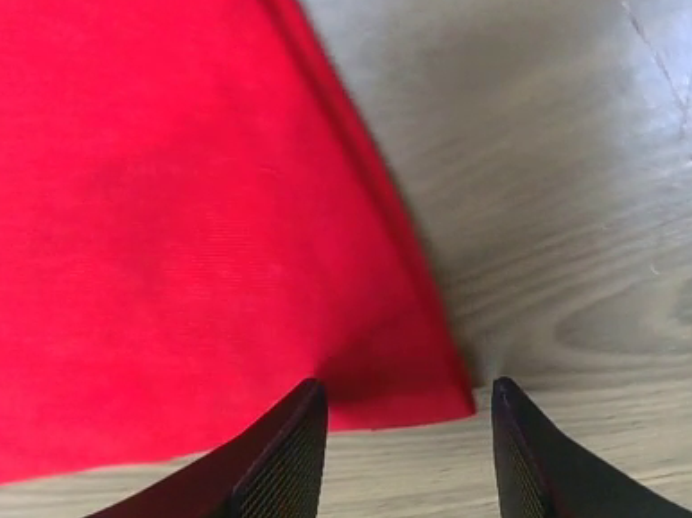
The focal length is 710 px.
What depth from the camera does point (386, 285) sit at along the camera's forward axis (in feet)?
0.460

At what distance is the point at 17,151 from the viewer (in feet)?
0.465

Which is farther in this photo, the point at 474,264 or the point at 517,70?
the point at 474,264

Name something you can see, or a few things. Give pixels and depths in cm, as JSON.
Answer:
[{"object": "red t-shirt", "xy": [393, 391], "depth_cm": 15.4}]

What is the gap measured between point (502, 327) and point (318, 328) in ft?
0.127

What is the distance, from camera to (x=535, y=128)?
119 mm

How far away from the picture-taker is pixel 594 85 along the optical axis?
0.370 ft

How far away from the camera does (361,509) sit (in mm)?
179

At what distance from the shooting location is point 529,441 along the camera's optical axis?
0.333 feet

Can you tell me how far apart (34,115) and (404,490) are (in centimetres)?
11.5

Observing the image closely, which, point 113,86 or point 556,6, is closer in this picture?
point 556,6

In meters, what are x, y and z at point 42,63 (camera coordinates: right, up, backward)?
(-0.052, 0.034, -0.131)

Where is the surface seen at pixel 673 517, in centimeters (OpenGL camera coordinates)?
(3.6, -2.8, -7.2)

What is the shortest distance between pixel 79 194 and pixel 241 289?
3.5cm

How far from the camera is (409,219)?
0.435 ft

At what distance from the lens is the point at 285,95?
12.5cm

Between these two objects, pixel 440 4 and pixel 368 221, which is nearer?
pixel 440 4

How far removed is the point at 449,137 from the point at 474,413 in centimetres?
6.4
